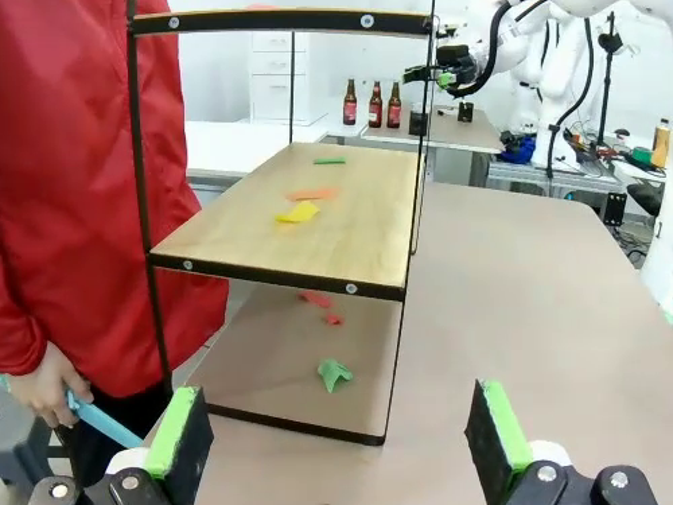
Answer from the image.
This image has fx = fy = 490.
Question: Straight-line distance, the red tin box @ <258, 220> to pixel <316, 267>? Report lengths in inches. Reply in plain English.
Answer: There isn't a red tin box in this view.

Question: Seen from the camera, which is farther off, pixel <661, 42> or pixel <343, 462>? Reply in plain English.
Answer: Comparing pixel <661, 42> with pixel <343, 462>, the object at greater depth is pixel <661, 42>.

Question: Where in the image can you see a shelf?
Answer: <345, 222>

